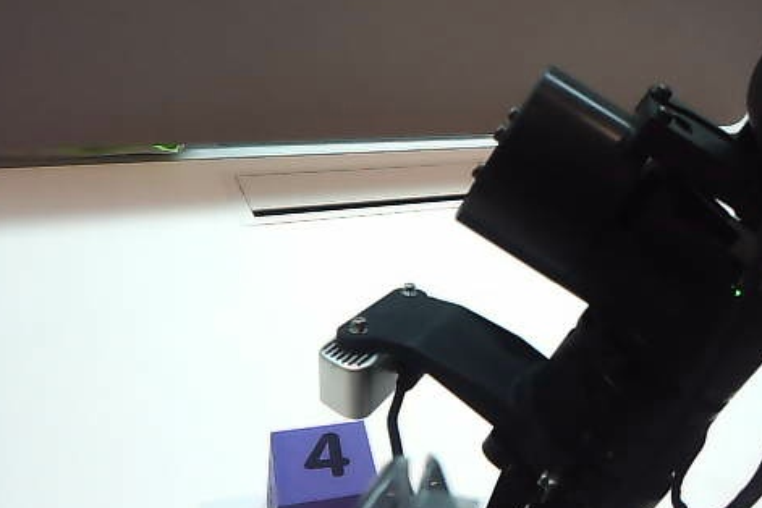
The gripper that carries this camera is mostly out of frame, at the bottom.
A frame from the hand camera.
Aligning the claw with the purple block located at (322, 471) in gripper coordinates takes 7.6cm left and 22.8cm down.
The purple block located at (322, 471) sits 37.7cm from the camera.
